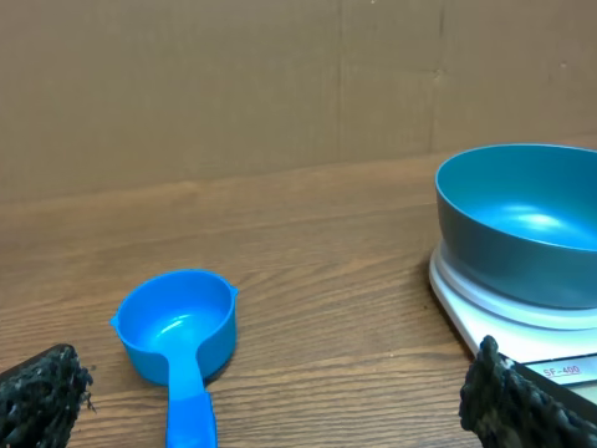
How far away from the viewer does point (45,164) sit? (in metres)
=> 0.56 m.
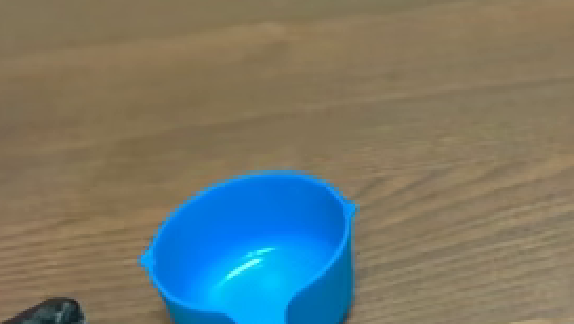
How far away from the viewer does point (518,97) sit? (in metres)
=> 0.44 m.
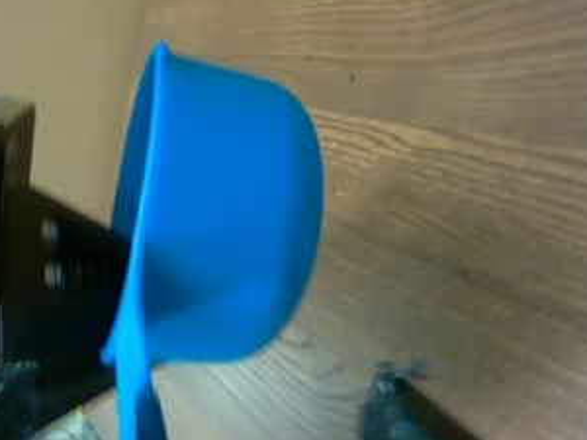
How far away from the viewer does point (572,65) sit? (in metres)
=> 0.33 m.
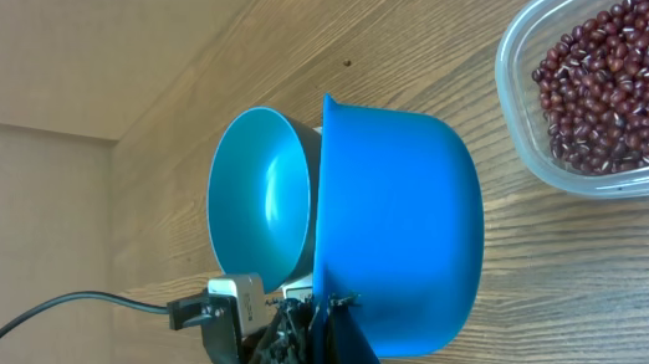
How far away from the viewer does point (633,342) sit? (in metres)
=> 0.24 m.
